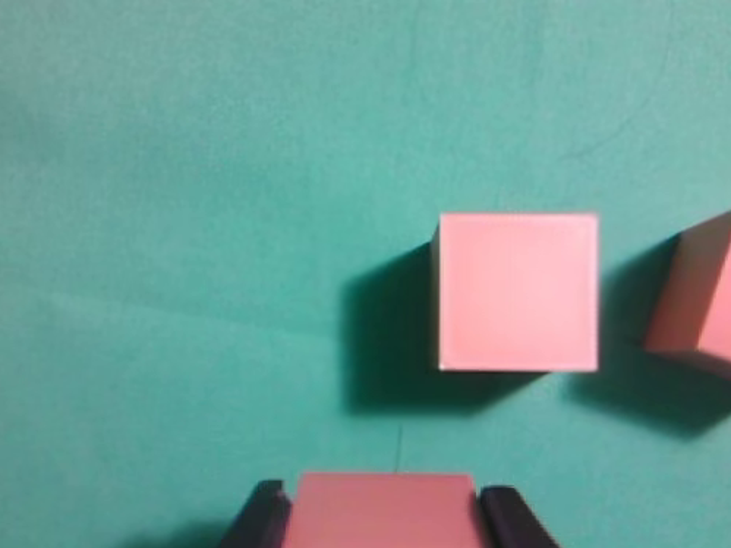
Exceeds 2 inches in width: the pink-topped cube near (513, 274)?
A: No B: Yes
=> A
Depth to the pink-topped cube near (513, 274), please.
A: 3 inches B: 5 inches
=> B
